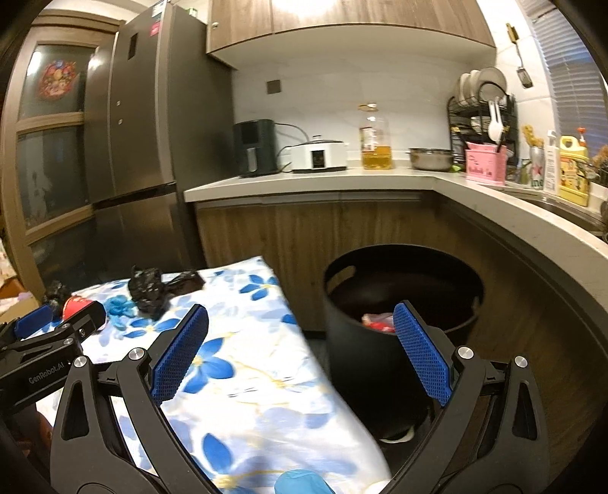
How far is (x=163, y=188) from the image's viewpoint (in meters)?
0.785

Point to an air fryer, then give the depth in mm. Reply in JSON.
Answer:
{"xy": [255, 146], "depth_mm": 1095}

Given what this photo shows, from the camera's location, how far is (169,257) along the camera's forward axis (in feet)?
2.925

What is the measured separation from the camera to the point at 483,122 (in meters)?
0.687

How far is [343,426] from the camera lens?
16.9 cm

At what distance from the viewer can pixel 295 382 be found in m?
0.231

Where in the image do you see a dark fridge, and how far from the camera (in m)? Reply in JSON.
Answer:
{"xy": [152, 125], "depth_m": 0.687}

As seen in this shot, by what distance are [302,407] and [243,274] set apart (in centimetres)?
35.7

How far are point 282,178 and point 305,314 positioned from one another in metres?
0.601

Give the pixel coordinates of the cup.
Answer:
[76, 306]

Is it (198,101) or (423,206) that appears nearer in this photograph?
(423,206)

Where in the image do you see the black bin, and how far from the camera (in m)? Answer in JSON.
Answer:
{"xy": [364, 367], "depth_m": 0.222}

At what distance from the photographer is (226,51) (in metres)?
0.870

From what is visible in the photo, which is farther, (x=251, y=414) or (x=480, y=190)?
(x=480, y=190)

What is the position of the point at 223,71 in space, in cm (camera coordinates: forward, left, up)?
(106.0, 46.6, 102.8)

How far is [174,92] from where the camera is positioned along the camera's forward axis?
728 millimetres

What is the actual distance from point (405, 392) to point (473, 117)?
1.300 meters

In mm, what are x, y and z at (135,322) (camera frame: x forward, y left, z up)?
(311, 291, -141)

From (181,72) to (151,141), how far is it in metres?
0.378

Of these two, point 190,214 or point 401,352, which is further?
point 190,214

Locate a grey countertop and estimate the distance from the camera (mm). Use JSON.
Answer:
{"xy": [342, 181], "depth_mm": 765}

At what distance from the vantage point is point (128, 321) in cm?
31.2
